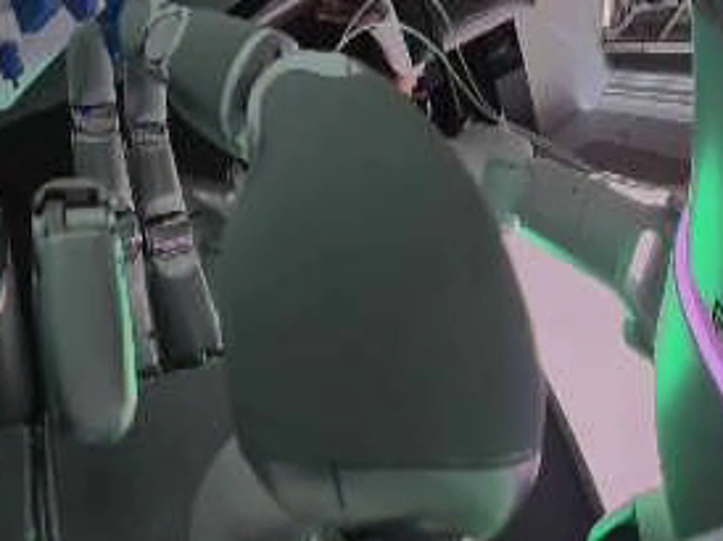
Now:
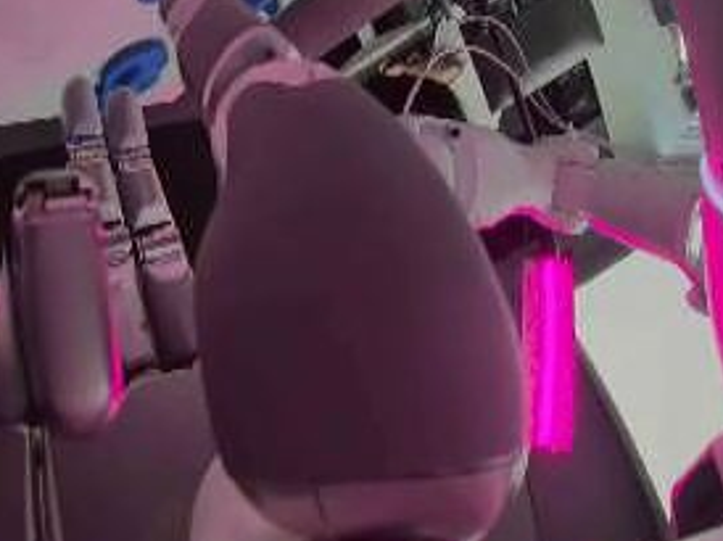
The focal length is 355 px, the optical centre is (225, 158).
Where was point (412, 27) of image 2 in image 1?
out of view
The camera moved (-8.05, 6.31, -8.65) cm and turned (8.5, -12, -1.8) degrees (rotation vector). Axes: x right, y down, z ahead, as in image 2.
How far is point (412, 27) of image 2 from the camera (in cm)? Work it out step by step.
Match in image 1: out of view, so can't triangulate
Depth ≈ 160.7 cm
